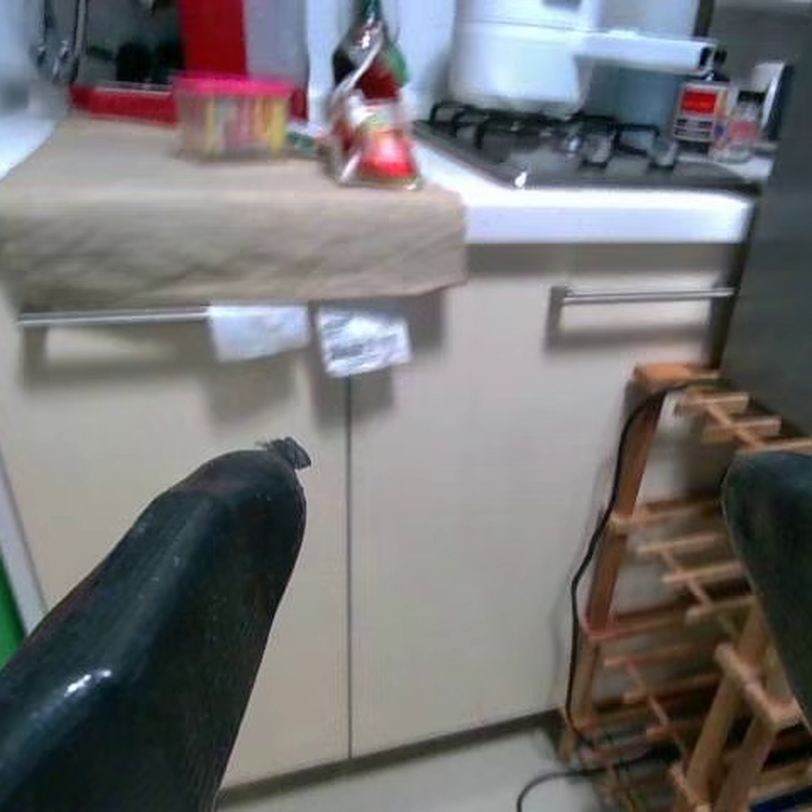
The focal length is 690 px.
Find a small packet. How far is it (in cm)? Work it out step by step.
Location: (361, 342)
Edge pixels: (320, 342), (408, 342)
Span in pixels = 408 - 320 = 88 px
Real span ≈ 7.5 cm
Distance from the camera = focal length * real span / span in pixels = 690 * 7.5 / 88 = 58.8 cm
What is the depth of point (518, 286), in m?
0.621
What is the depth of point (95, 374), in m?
0.547
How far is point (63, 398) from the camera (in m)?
0.548
